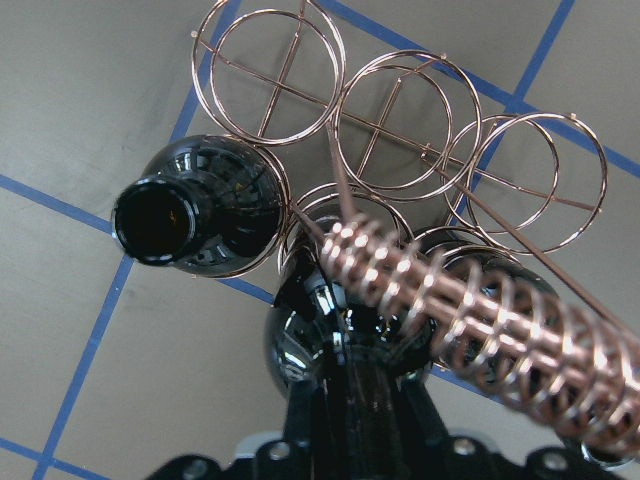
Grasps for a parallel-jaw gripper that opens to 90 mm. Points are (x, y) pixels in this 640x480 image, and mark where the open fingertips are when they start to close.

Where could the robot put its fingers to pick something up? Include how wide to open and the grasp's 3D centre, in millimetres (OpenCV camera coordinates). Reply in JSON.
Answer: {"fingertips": [[445, 90], [474, 67]], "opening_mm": 28, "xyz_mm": [106, -125, 367]}

